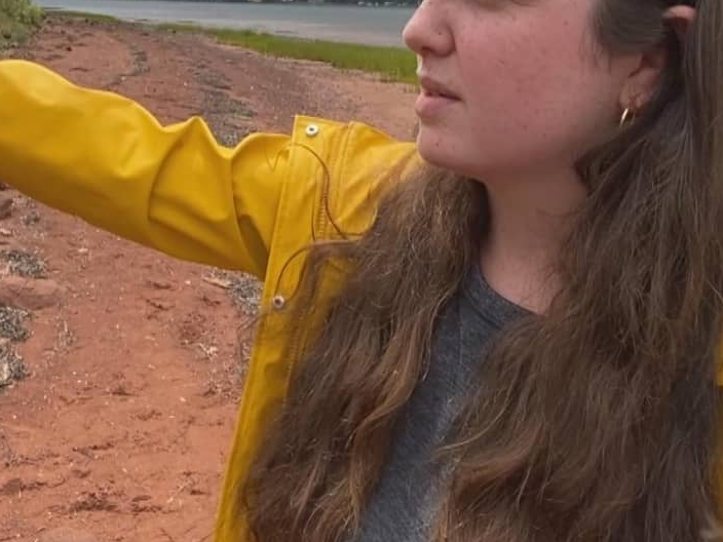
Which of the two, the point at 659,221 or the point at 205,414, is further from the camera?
the point at 205,414

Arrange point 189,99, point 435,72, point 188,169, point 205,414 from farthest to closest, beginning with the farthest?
1. point 189,99
2. point 205,414
3. point 188,169
4. point 435,72

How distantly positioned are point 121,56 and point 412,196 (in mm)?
16050

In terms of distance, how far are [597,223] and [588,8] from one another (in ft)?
0.92

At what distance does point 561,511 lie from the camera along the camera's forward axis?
1165 millimetres

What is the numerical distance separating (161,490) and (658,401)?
229 cm

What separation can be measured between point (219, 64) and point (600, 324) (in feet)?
64.5

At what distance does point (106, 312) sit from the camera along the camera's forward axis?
4.34 m

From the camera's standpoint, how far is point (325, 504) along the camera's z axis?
130 cm

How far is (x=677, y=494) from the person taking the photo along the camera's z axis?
113cm

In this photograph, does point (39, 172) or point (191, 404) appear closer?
point (39, 172)

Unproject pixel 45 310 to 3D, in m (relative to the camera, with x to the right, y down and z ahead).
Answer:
(-1.48, 0.19, 4.17)

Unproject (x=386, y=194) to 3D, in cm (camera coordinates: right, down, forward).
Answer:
(4, -12, 139)

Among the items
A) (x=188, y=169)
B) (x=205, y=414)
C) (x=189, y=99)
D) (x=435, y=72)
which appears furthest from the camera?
(x=189, y=99)

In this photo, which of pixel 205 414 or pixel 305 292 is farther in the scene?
pixel 205 414

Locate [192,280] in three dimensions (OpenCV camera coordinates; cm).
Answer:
(-94, 5, 501)

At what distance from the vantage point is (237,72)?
18.7 metres

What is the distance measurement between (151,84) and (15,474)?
999cm

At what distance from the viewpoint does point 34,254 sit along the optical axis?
4766mm

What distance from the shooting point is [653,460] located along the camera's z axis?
1.14 meters

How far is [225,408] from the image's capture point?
3.71m

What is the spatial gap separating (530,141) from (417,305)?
30 cm

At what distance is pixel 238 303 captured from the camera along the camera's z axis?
4855mm
